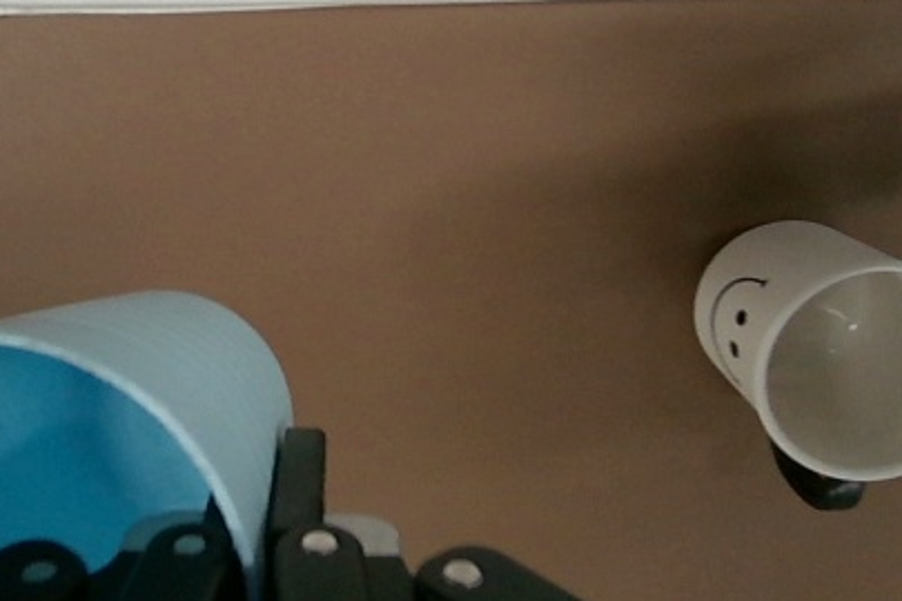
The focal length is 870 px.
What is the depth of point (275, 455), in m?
0.150
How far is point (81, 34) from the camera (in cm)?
42.1
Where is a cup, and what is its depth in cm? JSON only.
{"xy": [860, 350], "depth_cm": 40.5}
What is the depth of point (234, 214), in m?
0.434
